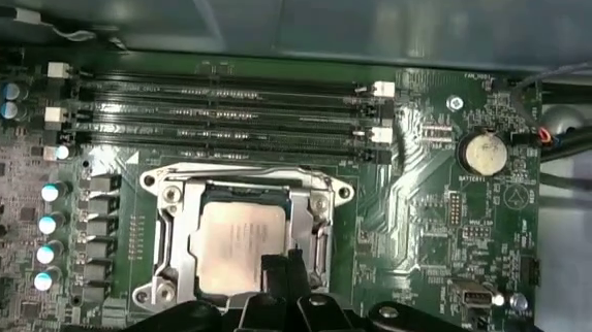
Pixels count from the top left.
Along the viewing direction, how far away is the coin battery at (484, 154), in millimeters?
The depth is 193 millimeters.
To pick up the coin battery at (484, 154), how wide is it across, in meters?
roughly 0.023 meters
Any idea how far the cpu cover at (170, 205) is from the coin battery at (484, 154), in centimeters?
Approximately 15.0 centimeters.
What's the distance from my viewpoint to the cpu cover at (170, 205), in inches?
Close to 7.6 inches.
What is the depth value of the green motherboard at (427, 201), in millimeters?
About 198 millimeters.
